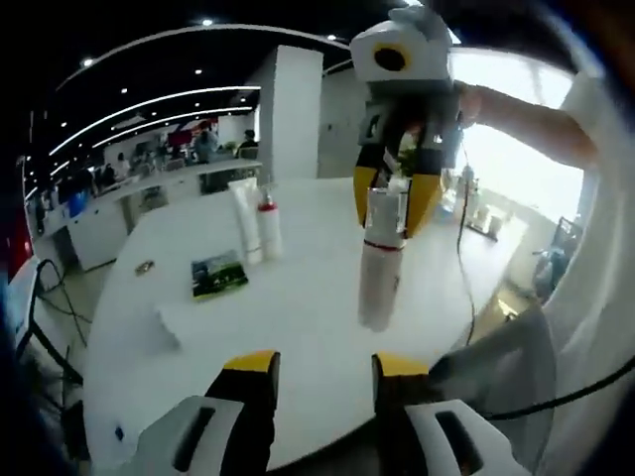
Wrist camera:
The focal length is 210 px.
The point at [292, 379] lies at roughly 0.236 metres from the camera.
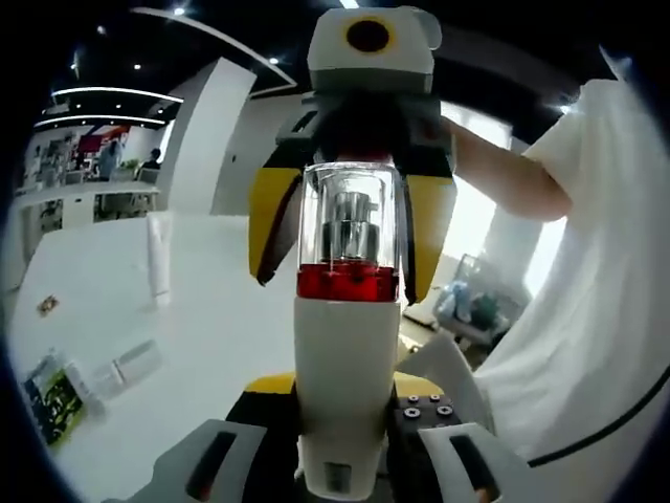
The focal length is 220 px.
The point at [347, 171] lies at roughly 0.074 metres from the camera.
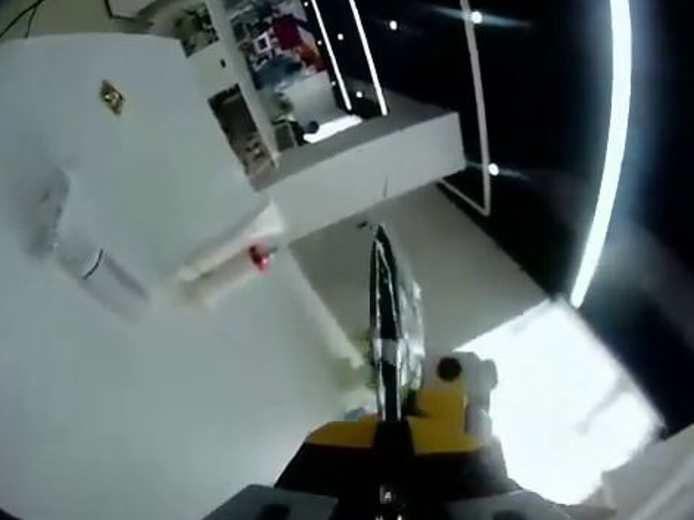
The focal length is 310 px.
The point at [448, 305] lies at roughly 2.792 metres from the camera.
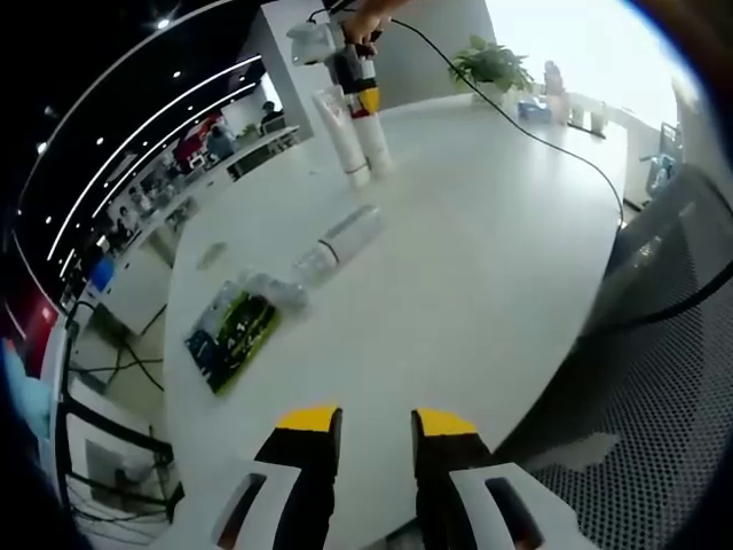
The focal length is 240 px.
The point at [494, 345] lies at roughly 0.168 metres from the camera.
